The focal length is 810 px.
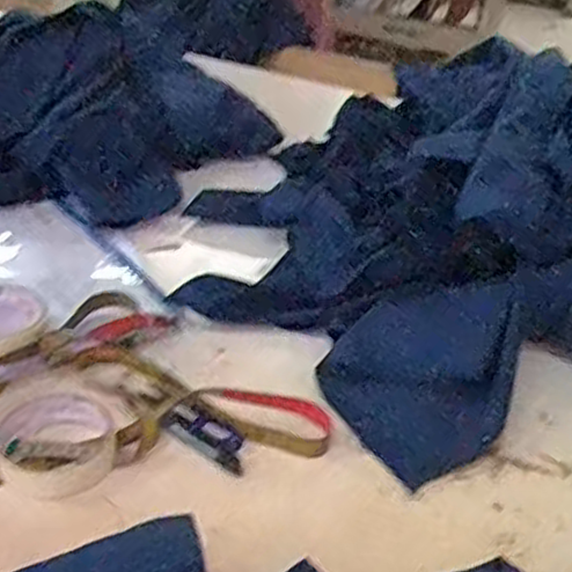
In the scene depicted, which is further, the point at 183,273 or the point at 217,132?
the point at 217,132

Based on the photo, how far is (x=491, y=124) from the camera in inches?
30.66

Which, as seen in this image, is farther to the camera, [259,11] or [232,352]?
[259,11]

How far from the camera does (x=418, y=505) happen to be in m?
0.563

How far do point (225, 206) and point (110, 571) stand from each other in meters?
0.525

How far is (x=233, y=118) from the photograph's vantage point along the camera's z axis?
1056mm

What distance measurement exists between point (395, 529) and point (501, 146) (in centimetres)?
38.2

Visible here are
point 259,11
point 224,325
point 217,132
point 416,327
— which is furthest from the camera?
point 259,11

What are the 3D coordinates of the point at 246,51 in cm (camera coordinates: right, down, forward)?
(-8.7, -51.1, 179.9)

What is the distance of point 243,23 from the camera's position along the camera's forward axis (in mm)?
1756

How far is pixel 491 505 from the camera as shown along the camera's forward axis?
56.0cm

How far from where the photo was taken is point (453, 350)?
630 millimetres

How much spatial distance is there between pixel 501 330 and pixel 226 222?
0.362 meters

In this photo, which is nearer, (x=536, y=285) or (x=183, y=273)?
(x=536, y=285)

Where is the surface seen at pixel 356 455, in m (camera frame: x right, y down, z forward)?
(0.052, 0.126, 0.596)

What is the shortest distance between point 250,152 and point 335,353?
1.520 feet

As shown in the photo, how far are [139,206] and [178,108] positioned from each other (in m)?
0.140

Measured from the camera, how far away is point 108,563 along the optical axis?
1.454 feet

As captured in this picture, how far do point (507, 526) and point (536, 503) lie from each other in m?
0.035

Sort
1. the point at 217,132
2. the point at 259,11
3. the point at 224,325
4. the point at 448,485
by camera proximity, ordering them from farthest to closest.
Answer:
the point at 259,11 > the point at 217,132 > the point at 224,325 > the point at 448,485

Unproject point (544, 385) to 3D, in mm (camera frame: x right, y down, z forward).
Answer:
(215, 82, 670)

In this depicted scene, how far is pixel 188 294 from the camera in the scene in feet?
2.410

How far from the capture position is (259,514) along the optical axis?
549mm
